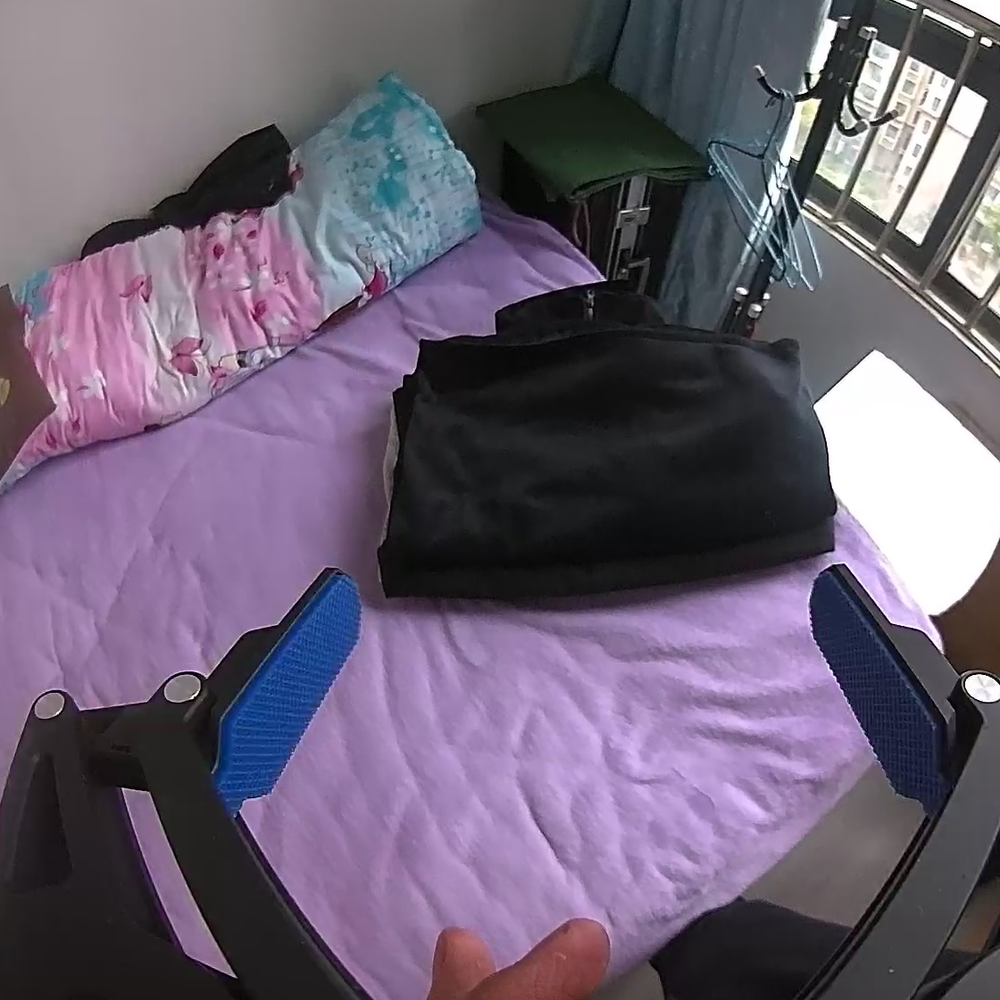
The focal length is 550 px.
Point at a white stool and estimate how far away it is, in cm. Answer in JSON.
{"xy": [909, 470], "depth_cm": 79.8}
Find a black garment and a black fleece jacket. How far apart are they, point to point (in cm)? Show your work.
Black garment: at (230, 181), depth: about 83.7 cm
Black fleece jacket: at (605, 452), depth: about 64.8 cm
Difference across the image: about 87.3 cm
Depth difference = 83.7 - 64.8 = 18.9 cm
Total distance = sqrt(difference across the image^2 + depth difference^2) = sqrt(87.3^2 + 18.9^2) = 89.3 cm
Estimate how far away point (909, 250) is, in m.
0.984
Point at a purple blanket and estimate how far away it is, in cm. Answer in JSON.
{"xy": [498, 737], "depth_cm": 55.1}
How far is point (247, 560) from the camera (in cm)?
64.3
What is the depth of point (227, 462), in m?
0.729
